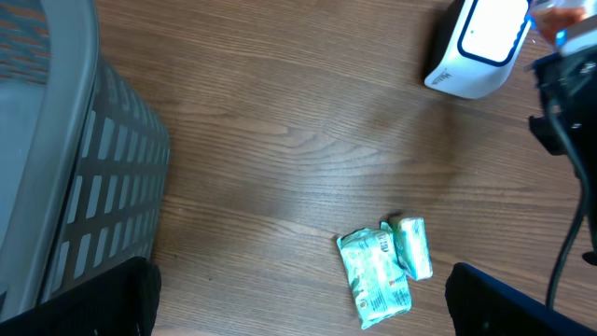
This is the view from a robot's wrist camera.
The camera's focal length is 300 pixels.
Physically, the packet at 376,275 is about eleven centimetres in length.
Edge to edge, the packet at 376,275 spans seven centimetres.
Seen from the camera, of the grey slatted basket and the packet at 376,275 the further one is the packet.
